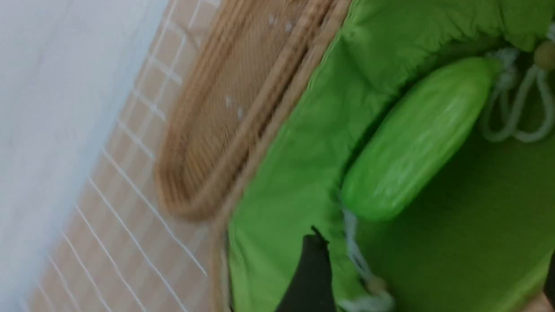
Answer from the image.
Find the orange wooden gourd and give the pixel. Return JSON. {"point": null}
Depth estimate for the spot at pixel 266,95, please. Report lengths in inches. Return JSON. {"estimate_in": 9.0}
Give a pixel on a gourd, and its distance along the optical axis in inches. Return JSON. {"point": [415, 139], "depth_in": 8.9}
